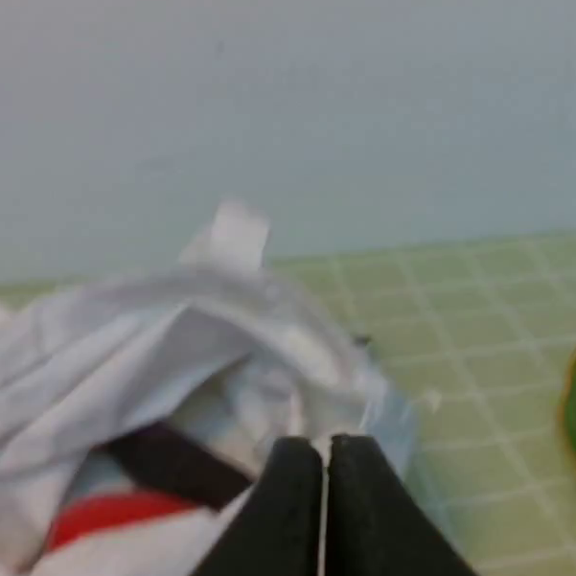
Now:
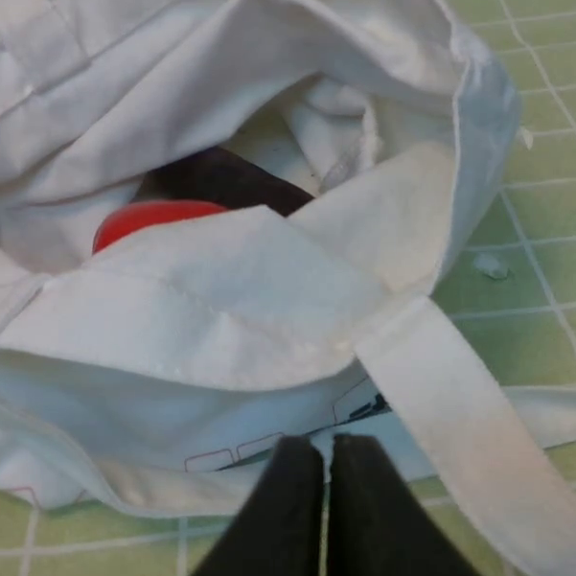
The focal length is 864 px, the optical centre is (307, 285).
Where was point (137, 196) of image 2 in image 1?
[85, 468]
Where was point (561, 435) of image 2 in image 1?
out of view
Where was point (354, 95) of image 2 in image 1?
[281, 377]
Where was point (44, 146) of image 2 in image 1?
[3, 429]
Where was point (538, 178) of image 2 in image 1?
[442, 443]
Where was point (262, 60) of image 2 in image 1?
[202, 347]
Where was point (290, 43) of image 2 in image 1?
[227, 335]
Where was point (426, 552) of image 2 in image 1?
on the gripper
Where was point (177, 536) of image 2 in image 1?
out of view
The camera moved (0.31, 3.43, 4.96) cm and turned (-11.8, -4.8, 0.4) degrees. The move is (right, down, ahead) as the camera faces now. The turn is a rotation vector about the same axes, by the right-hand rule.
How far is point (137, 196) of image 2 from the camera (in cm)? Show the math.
Match in image 1: (85, 468)
Lens distortion: small
Corrected for the turn = (85, 468) rotated by (11.8, 4.8, -0.4) degrees = (165, 287)
Shift in y = 287 - 196 = 91 px
Pixels from centre = 287 - 285 = 2 px
Depth = (focal length · move down - pixels from centre · move ahead) / shift = (864 · 3.43 - 2 · 4.96) / 91 = (2963.52 - 9.92) / 91 = 2953.6 / 91 = 32.5 cm
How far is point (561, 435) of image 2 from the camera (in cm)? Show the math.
Match in image 1: out of view, so can't triangulate
Depth by eye ≈ 26.1 cm
